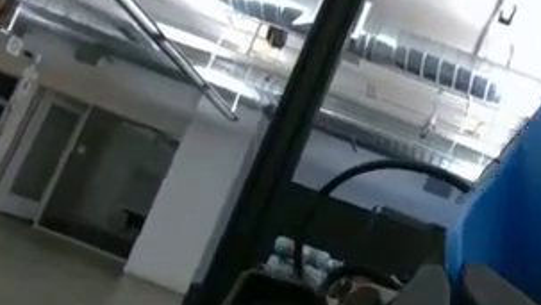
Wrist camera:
Say the depth of the spot at pixel column 168, row 75. Measure in feet. Digits only.
Answer: 16.7
How far away does the spot at pixel column 54, row 109 sit from the point where this was shot? Measure in feet. Digits only.
Answer: 17.1
Please determine how far apart the spot at pixel column 54, row 109 and the spot at pixel column 140, row 268 are. Measure in feet. Digits only.
Answer: 4.9
